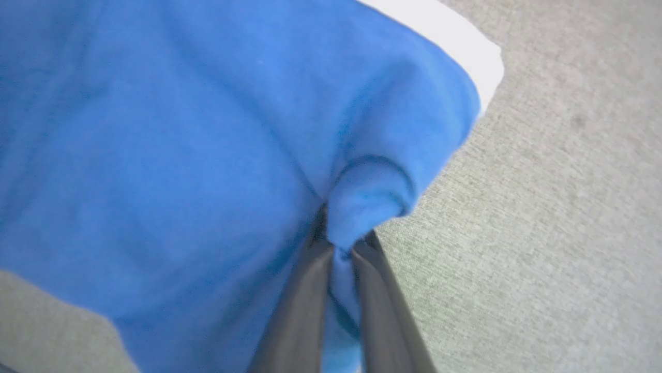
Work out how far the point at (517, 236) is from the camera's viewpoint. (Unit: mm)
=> 113mm.
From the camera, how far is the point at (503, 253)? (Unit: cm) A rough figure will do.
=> 11cm.
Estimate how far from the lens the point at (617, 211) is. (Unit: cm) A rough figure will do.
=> 12cm.
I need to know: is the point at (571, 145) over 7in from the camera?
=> No.
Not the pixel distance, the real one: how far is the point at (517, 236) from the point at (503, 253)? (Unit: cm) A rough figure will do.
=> 1cm.
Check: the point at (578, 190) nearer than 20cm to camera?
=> Yes.
